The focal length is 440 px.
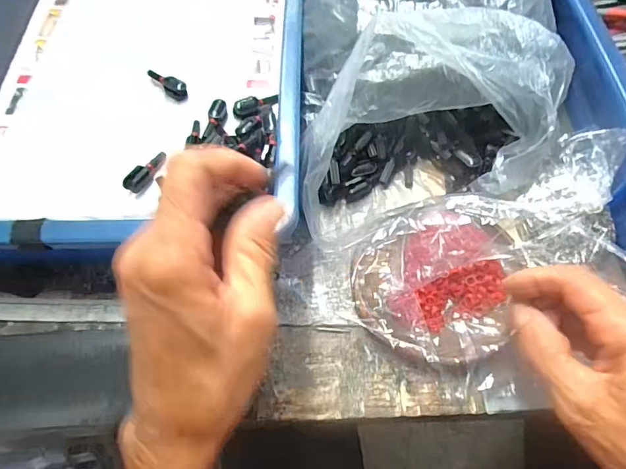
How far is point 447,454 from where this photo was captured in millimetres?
831

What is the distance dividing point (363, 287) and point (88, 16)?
39.7cm

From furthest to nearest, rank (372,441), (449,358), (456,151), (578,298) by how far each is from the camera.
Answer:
(372,441) > (456,151) > (449,358) > (578,298)

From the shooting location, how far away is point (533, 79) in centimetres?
28.3

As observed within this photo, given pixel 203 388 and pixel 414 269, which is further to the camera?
pixel 414 269

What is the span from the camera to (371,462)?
814 millimetres

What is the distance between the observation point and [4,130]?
37.4 cm

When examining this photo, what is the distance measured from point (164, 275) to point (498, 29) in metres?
0.26

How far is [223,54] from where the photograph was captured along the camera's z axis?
42.2cm

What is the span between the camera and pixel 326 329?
0.984ft

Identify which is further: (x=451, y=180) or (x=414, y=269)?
(x=451, y=180)

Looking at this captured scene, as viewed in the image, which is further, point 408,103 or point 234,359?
point 408,103

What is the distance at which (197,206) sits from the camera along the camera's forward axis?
0.16m

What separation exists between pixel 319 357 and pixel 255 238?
0.14 metres

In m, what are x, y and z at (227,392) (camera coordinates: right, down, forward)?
(-0.031, 0.058, 0.163)

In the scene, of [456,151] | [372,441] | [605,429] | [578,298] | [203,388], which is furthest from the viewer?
[372,441]

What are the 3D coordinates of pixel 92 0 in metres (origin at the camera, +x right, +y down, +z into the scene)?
(-0.227, -0.241, 0.456)

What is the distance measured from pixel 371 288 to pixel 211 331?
152 millimetres

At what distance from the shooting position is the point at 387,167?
343 millimetres

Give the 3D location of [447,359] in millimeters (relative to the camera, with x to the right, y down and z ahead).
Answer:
(80, 74, 264)

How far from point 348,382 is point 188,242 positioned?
170 millimetres

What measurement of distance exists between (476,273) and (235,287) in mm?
182

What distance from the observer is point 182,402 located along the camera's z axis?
160 millimetres
